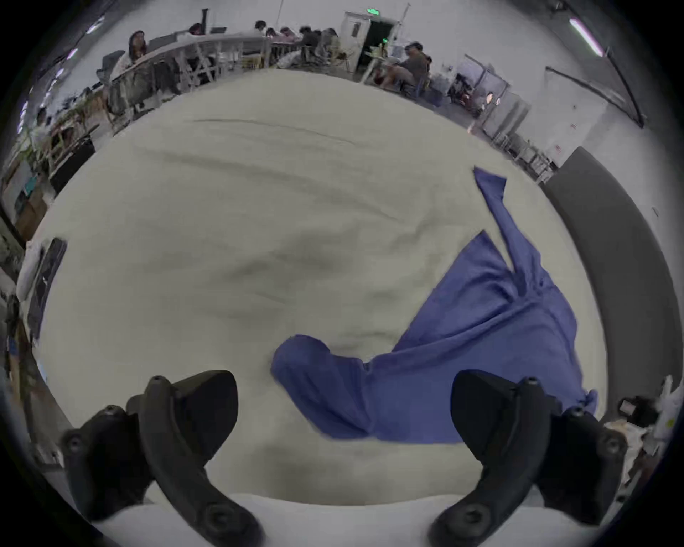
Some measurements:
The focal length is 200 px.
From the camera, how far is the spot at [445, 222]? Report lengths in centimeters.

approximately 27.2 cm

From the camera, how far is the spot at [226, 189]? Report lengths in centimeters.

approximately 19.9 cm

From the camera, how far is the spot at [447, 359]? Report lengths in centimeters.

approximately 16.6 cm

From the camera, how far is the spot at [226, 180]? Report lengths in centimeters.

approximately 20.5 cm

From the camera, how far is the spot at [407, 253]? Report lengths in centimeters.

approximately 21.8 cm

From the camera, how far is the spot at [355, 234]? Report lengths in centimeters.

approximately 21.2 cm

